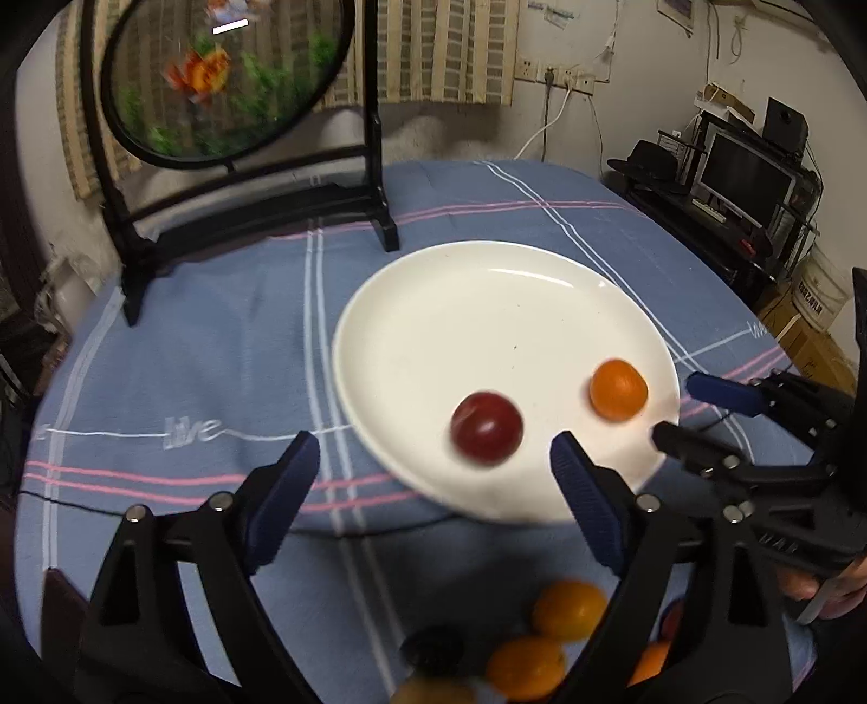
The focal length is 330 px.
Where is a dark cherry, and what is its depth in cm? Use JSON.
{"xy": [486, 434], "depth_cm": 16.8}
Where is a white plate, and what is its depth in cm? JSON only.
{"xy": [453, 321], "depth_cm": 27.4}
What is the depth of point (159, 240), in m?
0.299
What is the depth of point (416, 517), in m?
0.170
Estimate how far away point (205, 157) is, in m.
0.264
